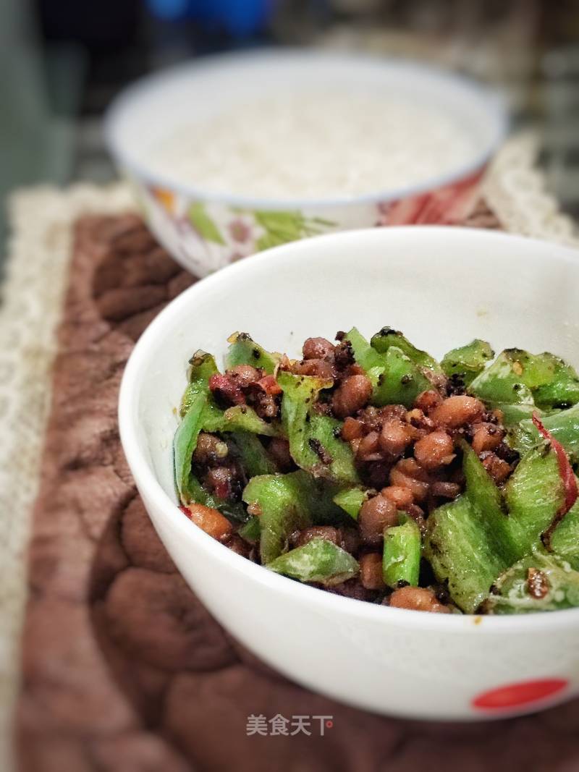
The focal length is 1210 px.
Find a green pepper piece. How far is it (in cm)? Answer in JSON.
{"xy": [462, 553], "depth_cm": 24.7}
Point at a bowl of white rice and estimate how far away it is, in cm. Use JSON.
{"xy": [299, 148], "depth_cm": 37.4}
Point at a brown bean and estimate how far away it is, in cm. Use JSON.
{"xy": [417, 600], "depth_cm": 23.8}
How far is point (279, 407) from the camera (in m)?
0.265
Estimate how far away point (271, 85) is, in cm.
41.8
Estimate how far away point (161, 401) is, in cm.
26.9
